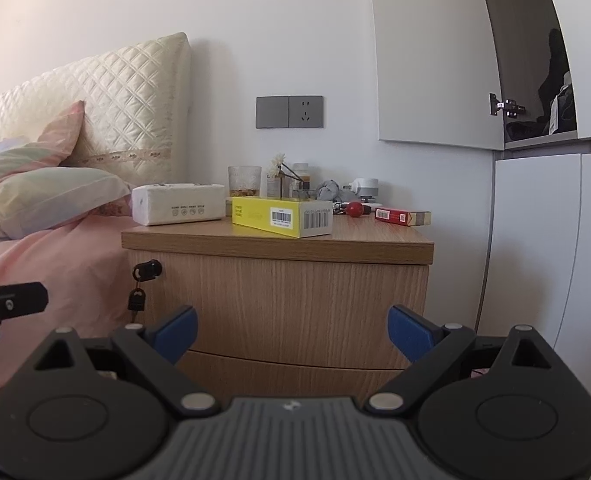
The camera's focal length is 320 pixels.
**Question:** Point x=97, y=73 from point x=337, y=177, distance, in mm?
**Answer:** 727mm

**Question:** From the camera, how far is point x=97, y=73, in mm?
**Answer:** 679mm

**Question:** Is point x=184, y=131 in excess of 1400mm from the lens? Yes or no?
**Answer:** no

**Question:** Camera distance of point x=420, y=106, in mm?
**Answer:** 708mm

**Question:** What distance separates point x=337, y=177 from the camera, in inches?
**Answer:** 31.1in

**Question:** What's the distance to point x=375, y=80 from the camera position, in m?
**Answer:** 0.731m

